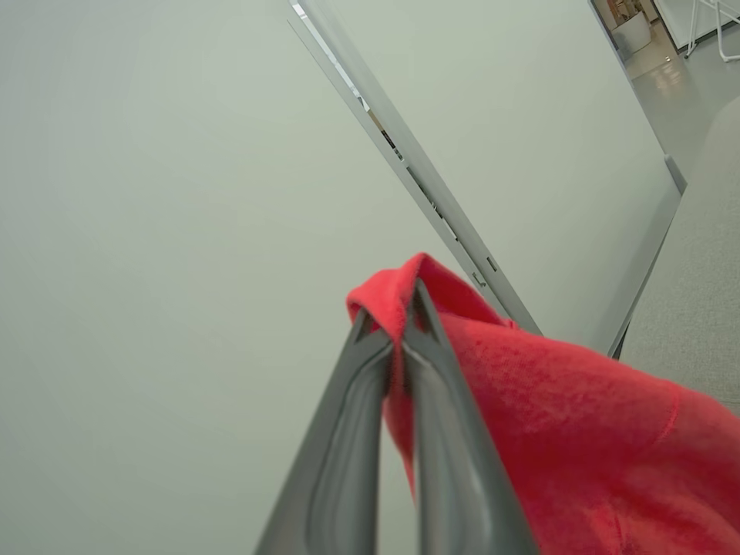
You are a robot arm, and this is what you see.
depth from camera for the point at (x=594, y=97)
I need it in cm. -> 100.9 cm
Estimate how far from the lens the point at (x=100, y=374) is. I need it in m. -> 0.448 m
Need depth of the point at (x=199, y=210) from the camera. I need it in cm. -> 52.7 cm
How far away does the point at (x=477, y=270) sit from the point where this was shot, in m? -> 0.767 m
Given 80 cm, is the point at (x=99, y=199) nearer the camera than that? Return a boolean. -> True
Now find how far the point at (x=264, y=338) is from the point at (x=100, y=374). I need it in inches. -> 7.9 in
